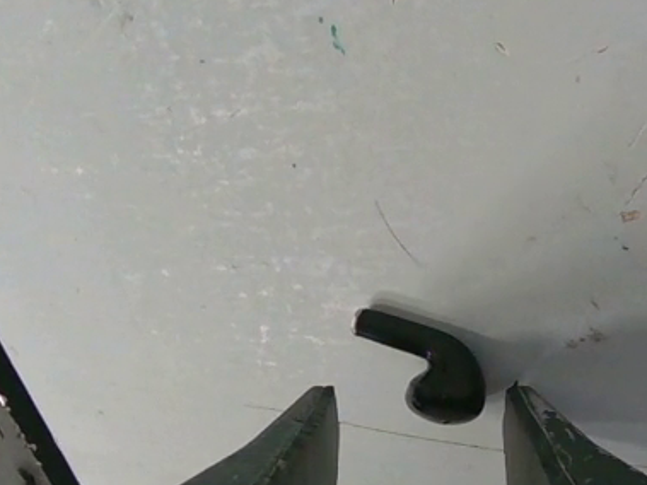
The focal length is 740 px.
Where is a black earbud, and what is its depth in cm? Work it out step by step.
Location: (446, 390)
Edges: (393, 314), (469, 419)
Span in pixels = sqrt((469 - 393)^2 + (419 - 314)^2) = 130 px
Real span: about 2.7 cm
Depth = focal length * real span / span in pixels = 740 * 2.7 / 130 = 15.4 cm
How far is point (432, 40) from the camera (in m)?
0.117
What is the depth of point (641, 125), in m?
0.111
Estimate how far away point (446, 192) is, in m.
0.131
